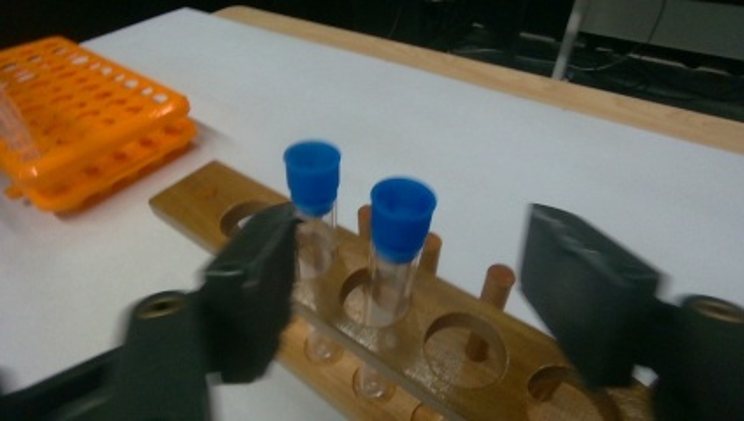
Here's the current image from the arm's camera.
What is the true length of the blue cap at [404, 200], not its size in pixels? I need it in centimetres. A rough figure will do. 2 cm
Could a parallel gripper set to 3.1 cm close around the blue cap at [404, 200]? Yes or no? Yes
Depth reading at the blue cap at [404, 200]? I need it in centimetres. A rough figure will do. 10 cm
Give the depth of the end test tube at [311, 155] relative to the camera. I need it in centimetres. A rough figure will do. 11 cm
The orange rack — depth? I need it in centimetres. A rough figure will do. 28 cm
